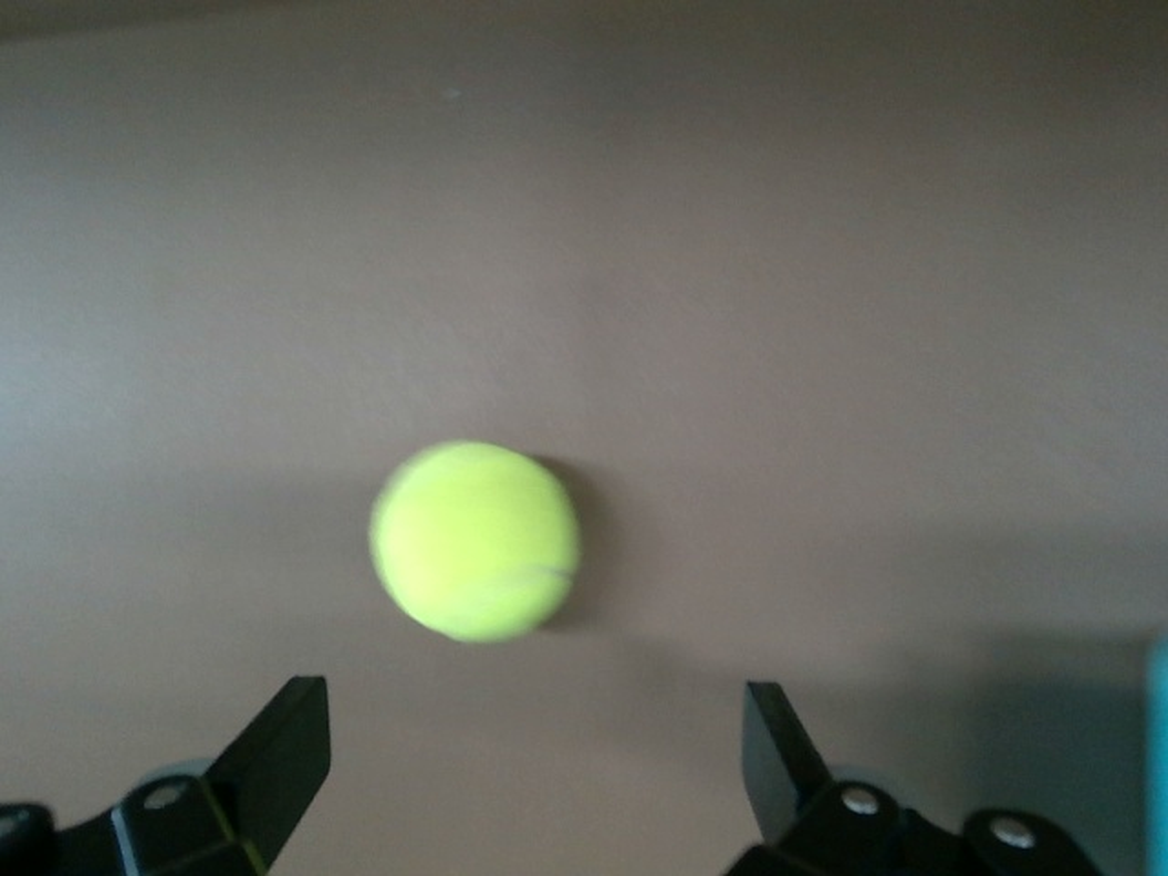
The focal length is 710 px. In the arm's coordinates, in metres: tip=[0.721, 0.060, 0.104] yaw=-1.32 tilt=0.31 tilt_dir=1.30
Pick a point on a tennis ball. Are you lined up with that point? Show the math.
Tennis ball: pixel (471, 524)
Going straight down, the gripper lands at: (635, 605)
Error right in the picture ≈ -0.044 m
Error up in the picture ≈ 0.035 m
Picture right, in the arm's axes = (cos(yaw), sin(yaw)) = (cos(-1.32), sin(-1.32)) = (0.248, -0.969)
Picture up, in the arm's axes = (-sin(yaw), cos(yaw)) = (0.969, 0.248)
Move = error right × picture right + error up × picture up = -0.044 × (0.248, -0.969) + 0.035 × (0.969, 0.248) = (0.023, 0.051) m
Target = tip + move = (0.721, 0.060) + (0.023, 0.051) = (0.744, 0.111) m
Distance to move = √(0.023² + 0.051²) = 0.056 m
Lined up (within 0.02 m)? 0.056 ≥ 0.02, so no
